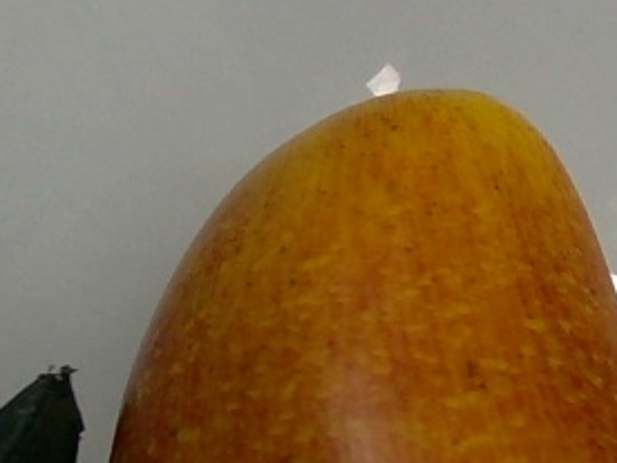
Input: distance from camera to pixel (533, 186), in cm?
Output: Pixel (533, 186) sits about 9.0cm away.
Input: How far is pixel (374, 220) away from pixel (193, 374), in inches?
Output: 0.8in
